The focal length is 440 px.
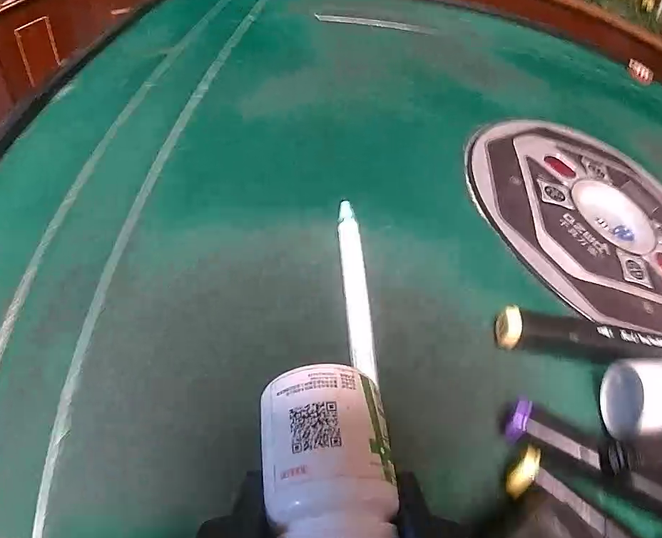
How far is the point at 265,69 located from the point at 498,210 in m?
0.20

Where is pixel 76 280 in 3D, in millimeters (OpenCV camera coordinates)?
(-109, 0, 167)

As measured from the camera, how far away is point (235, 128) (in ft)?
0.79

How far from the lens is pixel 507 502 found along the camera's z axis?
0.12m

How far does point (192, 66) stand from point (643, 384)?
0.34m

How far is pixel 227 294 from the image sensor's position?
166 millimetres

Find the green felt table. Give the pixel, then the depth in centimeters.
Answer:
(191, 232), 18.6 centimeters

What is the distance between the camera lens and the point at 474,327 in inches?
6.48

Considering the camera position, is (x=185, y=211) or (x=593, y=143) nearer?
(x=185, y=211)

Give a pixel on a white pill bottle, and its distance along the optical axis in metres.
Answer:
[320,432], 0.101 metres

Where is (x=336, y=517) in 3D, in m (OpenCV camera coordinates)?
(0.001, 0.055, 0.086)

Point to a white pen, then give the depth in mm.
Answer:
(354, 283), 173 mm

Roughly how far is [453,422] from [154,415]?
0.335ft

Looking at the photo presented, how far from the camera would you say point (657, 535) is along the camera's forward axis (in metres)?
0.11

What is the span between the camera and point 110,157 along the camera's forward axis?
8.82 inches

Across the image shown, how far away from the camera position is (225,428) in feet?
0.43

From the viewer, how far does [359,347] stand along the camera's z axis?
155 millimetres

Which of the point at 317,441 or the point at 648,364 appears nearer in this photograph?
the point at 317,441

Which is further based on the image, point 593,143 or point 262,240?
point 593,143

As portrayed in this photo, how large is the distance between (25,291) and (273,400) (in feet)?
0.44
